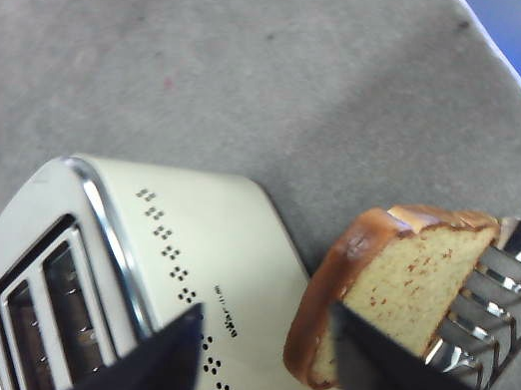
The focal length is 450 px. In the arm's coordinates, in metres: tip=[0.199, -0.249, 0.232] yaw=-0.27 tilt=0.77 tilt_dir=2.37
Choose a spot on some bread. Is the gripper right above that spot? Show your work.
Bread: pixel (394, 285)
Where the gripper would land: (494, 265)
Gap right in the picture ≈ -0.021 m
Gap up in the picture ≈ -0.003 m
Picture right, in the arm's axes = (cos(yaw), sin(yaw)) = (cos(-0.27), sin(-0.27)) = (0.964, -0.267)
Picture up, in the arm's axes = (-sin(yaw), cos(yaw)) = (0.267, 0.964)
Move = gap right × picture right + gap up × picture up = -0.021 × (0.964, -0.267) + (-0.003) × (0.267, 0.964) = (-0.021, 0.003) m
New position = tip + move = (0.199, -0.249) + (-0.021, 0.003) = (0.178, -0.246) m
Length of the move = √((-0.021)² + 0.003²) = 0.021 m
Lined up (within 0.02 m)? 0.021 ≥ 0.02, so no
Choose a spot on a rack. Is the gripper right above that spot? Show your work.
Rack: pixel (504, 304)
Where the gripper would land: (494, 265)
Gap right in the picture ≈ 0.006 m
Gap up in the picture ≈ -0.024 m
Picture right, in the arm's axes = (cos(yaw), sin(yaw)) = (cos(-0.27), sin(-0.27)) = (0.964, -0.267)
Picture up, in the arm's axes = (-sin(yaw), cos(yaw)) = (0.267, 0.964)
Move = gap right × picture right + gap up × picture up = 0.006 × (0.964, -0.267) + (-0.024) × (0.267, 0.964) = (-0.001, -0.025) m
New position = tip + move = (0.199, -0.249) + (-0.001, -0.025) = (0.198, -0.274) m
Length of the move = √((-0.001)² + (-0.025)²) = 0.025 m
Lined up (within 0.02 m)? 0.025 ≥ 0.02, so no
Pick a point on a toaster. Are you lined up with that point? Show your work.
Toaster: pixel (211, 285)
Where the gripper would land: (494, 265)
Gap right in the picture ≈ -0.120 m
Gap up in the picture ≈ -0.008 m
Picture right, in the arm's axes = (cos(yaw), sin(yaw)) = (cos(-0.27), sin(-0.27)) = (0.964, -0.267)
Picture up, in the arm's axes = (-sin(yaw), cos(yaw)) = (0.267, 0.964)
Move = gap right × picture right + gap up × picture up = -0.120 × (0.964, -0.267) + (-0.008) × (0.267, 0.964) = (-0.118, 0.024) m
New position = tip + move = (0.199, -0.249) + (-0.118, 0.024) = (0.081, -0.225) m
Length of the move = √((-0.118)² + 0.024²) = 0.120 m
Lined up (within 0.02 m)? 0.120 ≥ 0.02, so no
